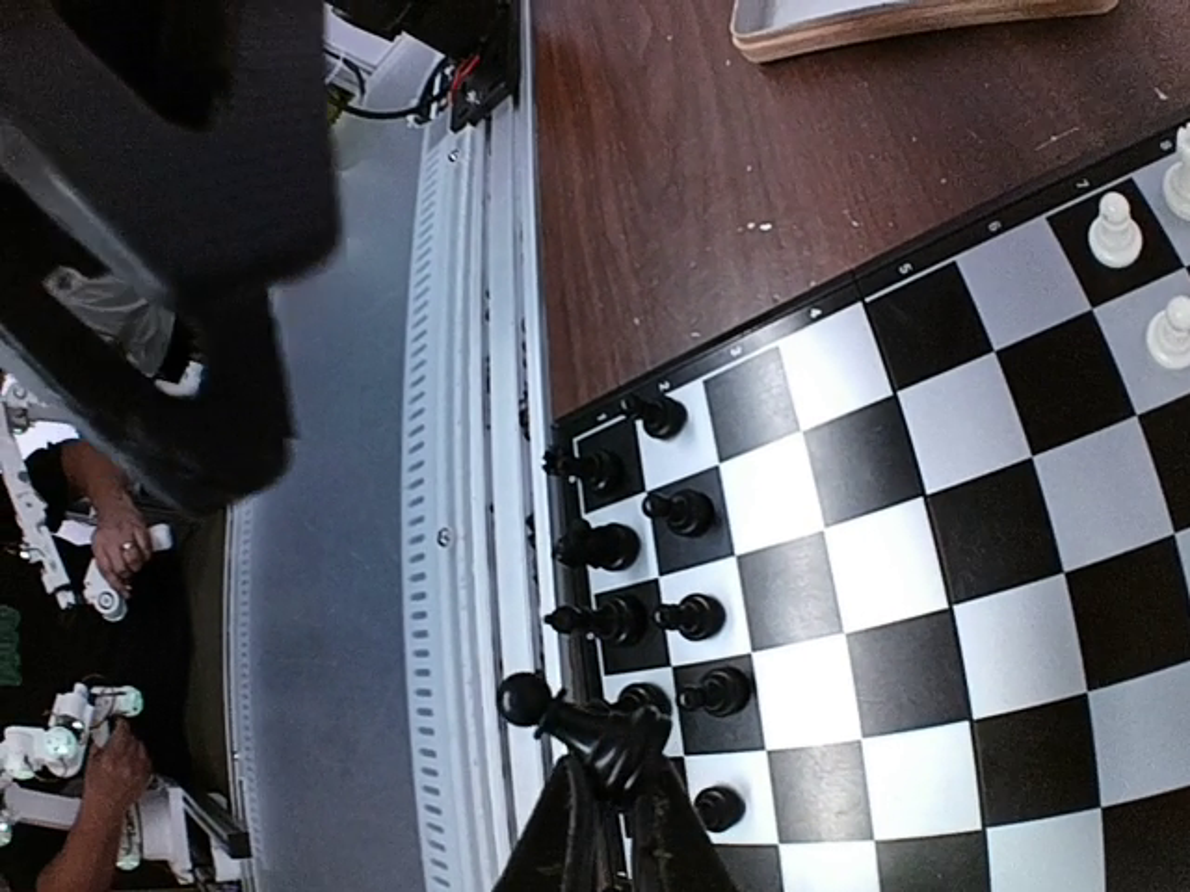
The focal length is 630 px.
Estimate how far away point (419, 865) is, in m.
0.30
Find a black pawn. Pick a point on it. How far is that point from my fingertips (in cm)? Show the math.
Where the fingertips would meet: at (614, 779), depth ≈ 9.2 cm
Black pawn: at (700, 617), depth ≈ 19.4 cm
Ahead = object depth − fingertip depth = 19.4 − 9.2 = 10.2 cm
Right of the fingertips ≈ 2.9 cm
Down from the fingertips ≈ 0.1 cm
Straight-line distance = √(ahead² + right² + down²) = √(10.2² + 2.9² + 0.1²) = 10.6 cm
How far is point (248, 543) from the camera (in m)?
0.59
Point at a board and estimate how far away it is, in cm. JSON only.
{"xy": [939, 456], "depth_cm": 15.8}
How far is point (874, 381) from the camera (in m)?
0.17
